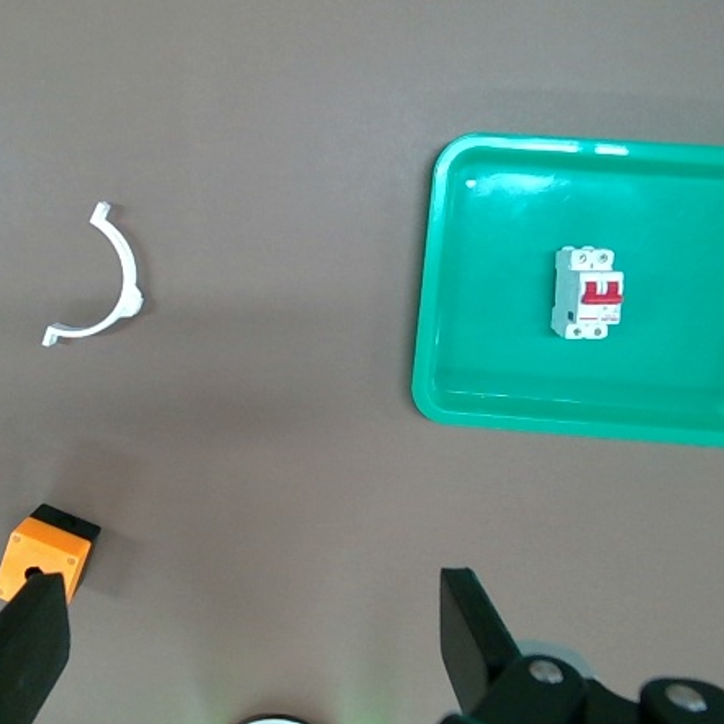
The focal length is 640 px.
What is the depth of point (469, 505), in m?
0.64
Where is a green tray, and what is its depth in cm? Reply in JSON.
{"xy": [708, 233], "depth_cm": 56.8}
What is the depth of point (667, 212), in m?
0.57
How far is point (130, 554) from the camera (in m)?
0.69
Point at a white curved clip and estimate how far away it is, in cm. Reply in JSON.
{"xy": [130, 303], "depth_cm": 60.7}
